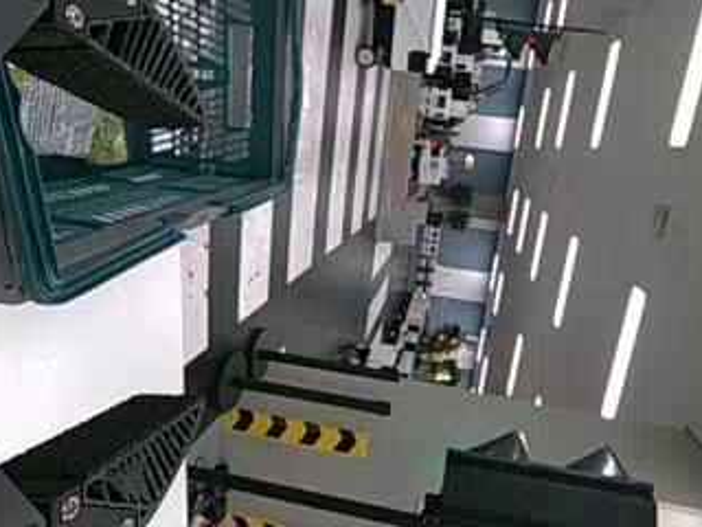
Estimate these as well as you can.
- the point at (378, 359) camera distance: 6.557 metres
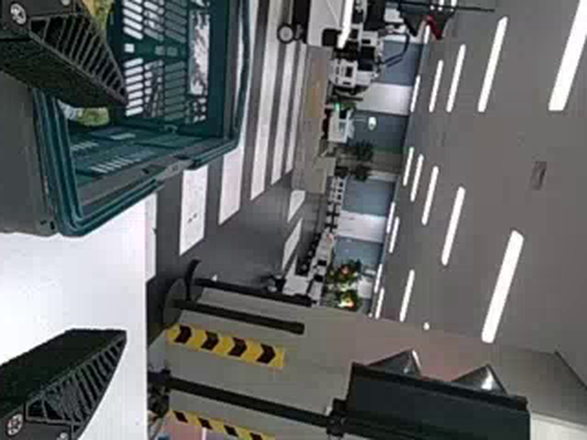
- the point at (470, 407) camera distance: 1.644 metres
